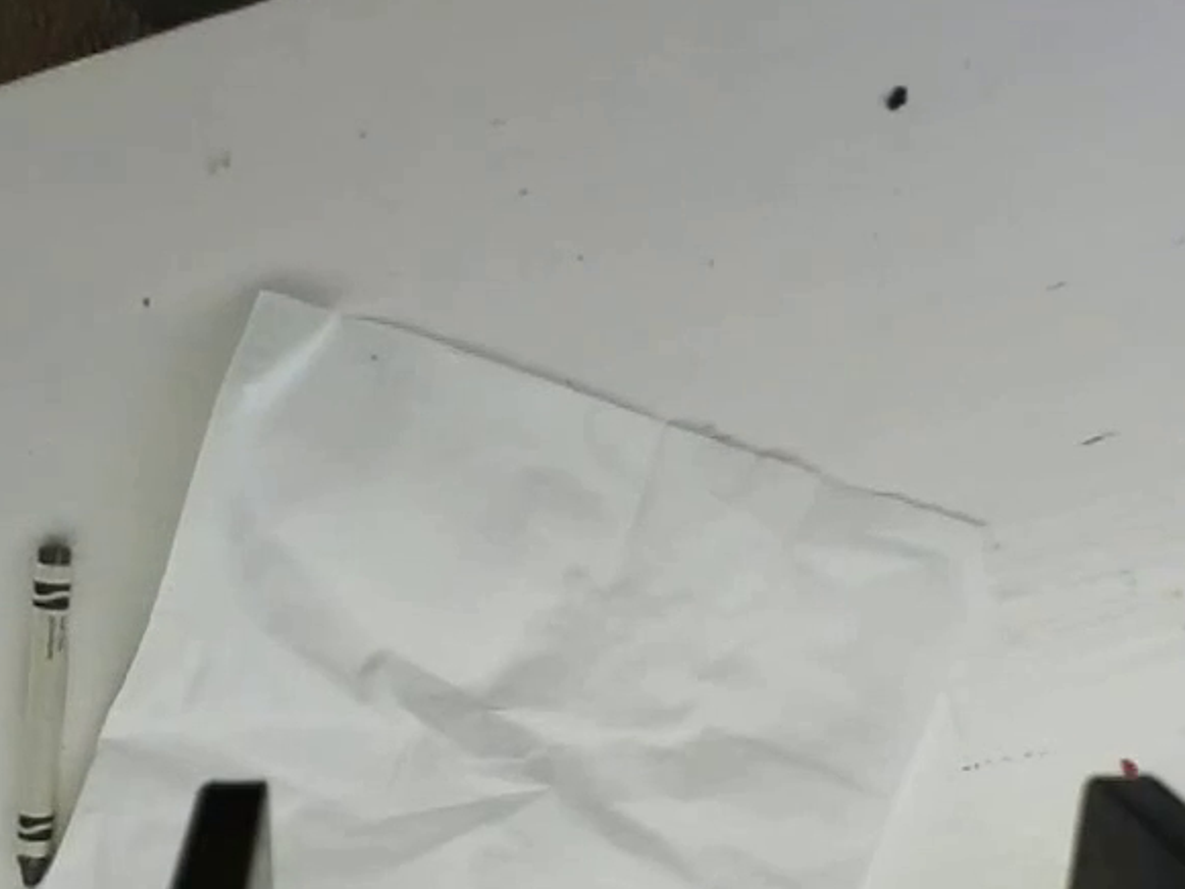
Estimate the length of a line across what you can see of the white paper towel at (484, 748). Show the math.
Actual size ≈ 19.1 cm
Edges: (146, 634), (861, 876)
Size in the image = sqrt((861 - 146)^2 + (876 - 634)^2) = 755 px
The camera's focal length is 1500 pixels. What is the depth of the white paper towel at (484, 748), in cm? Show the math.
Depth = focal length * actual size / size in the image = 1500 * 19.1 / 755 = 37.9 cm
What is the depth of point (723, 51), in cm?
35.0
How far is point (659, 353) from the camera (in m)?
0.363
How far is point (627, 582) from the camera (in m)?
0.370
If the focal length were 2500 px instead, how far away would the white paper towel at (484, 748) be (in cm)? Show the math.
Depth = focal length * actual size / size in the image = 2500 * 19.1 / 755 = 63.2 cm
